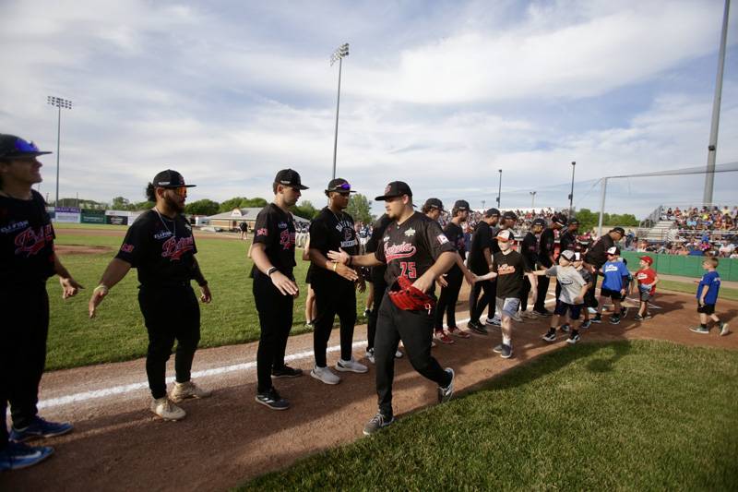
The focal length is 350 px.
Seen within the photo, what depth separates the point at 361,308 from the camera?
25.8 feet

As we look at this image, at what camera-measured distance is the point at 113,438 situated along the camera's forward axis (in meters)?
2.84

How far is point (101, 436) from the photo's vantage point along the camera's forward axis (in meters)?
2.87

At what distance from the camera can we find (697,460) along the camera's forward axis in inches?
110

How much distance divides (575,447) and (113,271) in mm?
4000

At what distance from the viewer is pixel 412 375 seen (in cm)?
436

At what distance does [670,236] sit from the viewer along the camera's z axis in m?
23.1

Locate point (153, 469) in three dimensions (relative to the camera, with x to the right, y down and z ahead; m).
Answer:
(-1.54, 1.60, 2.51)

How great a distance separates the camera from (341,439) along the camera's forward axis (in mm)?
2945

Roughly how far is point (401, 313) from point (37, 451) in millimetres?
2873

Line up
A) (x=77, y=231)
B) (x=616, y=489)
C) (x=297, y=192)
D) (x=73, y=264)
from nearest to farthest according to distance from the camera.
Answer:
(x=616, y=489), (x=297, y=192), (x=73, y=264), (x=77, y=231)

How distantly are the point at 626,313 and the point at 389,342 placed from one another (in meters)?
8.23

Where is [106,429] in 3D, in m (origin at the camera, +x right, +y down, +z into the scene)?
(-2.21, 1.55, 2.96)

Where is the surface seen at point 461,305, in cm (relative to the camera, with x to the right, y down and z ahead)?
(230, 146, 868)

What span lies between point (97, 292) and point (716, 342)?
9492 millimetres

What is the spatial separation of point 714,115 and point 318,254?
29810 mm

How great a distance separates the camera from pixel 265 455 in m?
2.70

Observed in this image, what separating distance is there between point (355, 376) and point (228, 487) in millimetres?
2068

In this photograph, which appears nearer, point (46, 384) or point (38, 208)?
point (38, 208)

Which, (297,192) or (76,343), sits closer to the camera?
(297,192)

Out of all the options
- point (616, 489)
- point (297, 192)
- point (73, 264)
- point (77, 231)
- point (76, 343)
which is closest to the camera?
point (616, 489)

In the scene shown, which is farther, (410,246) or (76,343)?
(76,343)

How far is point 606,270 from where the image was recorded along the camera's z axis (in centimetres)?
775
